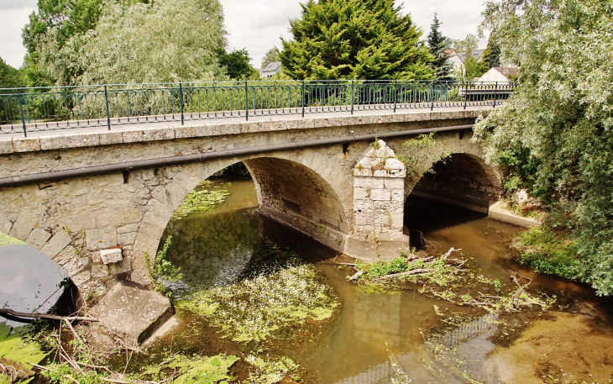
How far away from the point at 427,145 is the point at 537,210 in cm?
414

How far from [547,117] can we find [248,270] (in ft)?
21.4

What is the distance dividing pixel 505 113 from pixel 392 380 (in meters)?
6.78

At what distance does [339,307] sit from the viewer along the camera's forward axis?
7734mm

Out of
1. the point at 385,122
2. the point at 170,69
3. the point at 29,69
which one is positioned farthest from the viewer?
the point at 29,69

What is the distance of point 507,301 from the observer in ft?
25.5

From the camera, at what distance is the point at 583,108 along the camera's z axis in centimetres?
712

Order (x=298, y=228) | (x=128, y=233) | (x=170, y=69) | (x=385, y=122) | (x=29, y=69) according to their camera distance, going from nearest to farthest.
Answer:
(x=128, y=233) < (x=385, y=122) < (x=298, y=228) < (x=170, y=69) < (x=29, y=69)

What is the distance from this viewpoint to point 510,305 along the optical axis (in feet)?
25.0

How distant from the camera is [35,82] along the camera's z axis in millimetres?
21547

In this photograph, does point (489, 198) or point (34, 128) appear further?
point (489, 198)

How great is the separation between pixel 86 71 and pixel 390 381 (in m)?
14.7

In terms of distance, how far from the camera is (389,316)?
750cm

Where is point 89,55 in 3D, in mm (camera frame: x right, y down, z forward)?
(-7577, -4749, 14891)

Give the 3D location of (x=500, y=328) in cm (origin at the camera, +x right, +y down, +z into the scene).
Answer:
(315, 223, 694)

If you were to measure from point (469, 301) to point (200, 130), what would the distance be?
565 centimetres

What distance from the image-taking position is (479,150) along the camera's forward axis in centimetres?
1170

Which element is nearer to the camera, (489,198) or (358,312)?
(358,312)

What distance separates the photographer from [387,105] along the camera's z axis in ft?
43.1

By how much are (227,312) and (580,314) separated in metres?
6.09

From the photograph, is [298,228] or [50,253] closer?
[50,253]

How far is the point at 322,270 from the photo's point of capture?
9.33m

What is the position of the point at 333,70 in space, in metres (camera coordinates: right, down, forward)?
(1.09, -4.86, 17.03)
